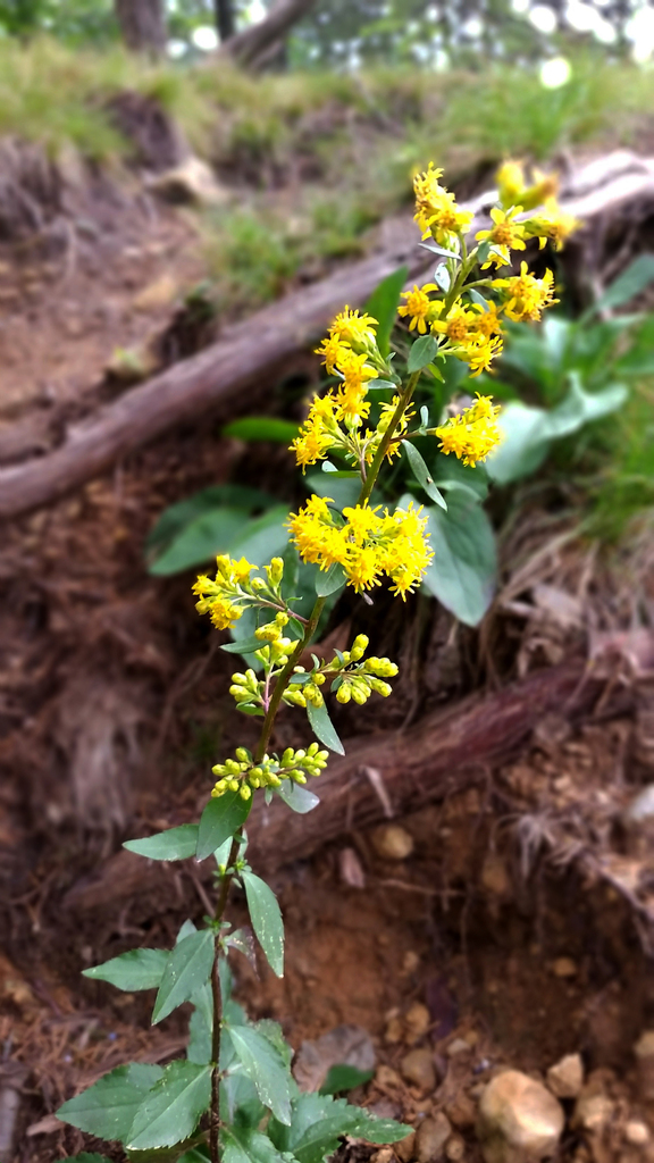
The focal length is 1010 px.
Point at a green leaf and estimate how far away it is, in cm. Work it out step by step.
Pixel: (462, 559)
Opposite edges: (457, 493), (467, 625)
Apparent span = √((467 − 457)² + (625 − 493)²) = 132 px
Real span ≈ 8.3 cm
Distance = focal length × real span / apparent span = 1010 × 8.3 / 132 = 63.5 cm
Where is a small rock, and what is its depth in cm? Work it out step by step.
Pixel: (190, 184)
Opposite edges: (151, 180), (226, 191)
Apparent span = √((226 − 151)² + (191 − 180)²) = 76 px
Real span ≈ 11.0 cm
Distance = focal length × real span / apparent span = 1010 × 11.0 / 76 = 146.2 cm
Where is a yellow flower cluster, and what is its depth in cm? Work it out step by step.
Pixel: (365, 543)
Opposite edges: (290, 525), (430, 560)
Apparent span = √((430 − 290)² + (560 − 525)²) = 144 px
Real span ≈ 6.0 cm
Distance = focal length × real span / apparent span = 1010 × 6.0 / 144 = 42.1 cm
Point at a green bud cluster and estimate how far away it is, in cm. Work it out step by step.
Pixel: (267, 770)
Opposite edges: (217, 781), (327, 758)
Apparent span = √((327 − 217)² + (781 − 758)²) = 112 px
Real span ≈ 5.0 cm
Distance = focal length × real span / apparent span = 1010 × 5.0 / 112 = 45.1 cm
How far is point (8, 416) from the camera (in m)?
1.072
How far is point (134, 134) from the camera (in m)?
1.522
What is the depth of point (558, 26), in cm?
146.4
